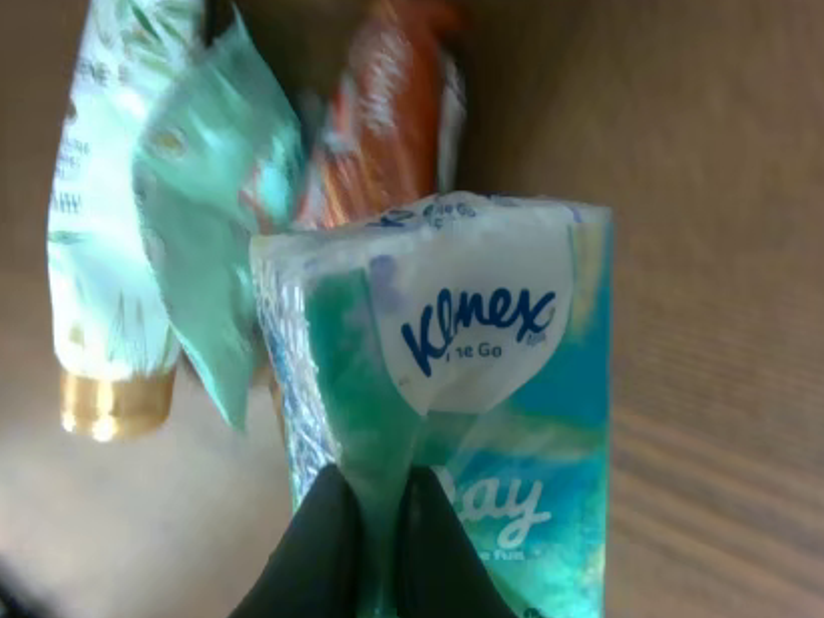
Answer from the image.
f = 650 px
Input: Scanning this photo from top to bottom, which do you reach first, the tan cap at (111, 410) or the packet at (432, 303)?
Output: the packet
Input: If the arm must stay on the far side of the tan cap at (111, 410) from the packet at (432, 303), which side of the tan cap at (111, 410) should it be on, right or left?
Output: left
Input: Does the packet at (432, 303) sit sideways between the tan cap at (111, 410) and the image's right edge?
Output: yes
